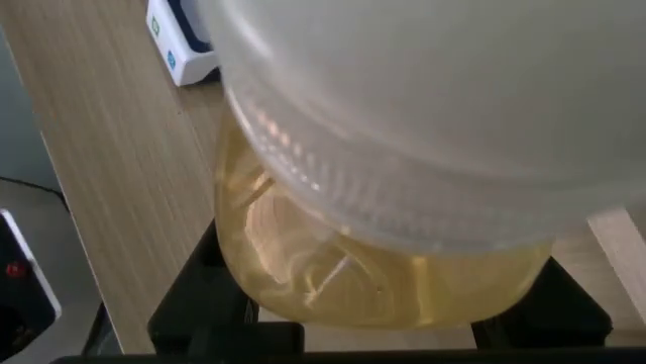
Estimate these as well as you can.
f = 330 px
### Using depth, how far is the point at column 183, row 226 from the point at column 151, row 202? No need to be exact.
About 4 cm.

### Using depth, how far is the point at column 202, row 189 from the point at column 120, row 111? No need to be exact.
About 12 cm.

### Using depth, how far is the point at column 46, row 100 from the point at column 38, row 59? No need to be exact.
About 5 cm.

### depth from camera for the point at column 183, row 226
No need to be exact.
Around 35 cm.

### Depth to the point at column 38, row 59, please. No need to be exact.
The depth is 34 cm.

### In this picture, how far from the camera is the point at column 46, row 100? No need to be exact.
About 33 cm.

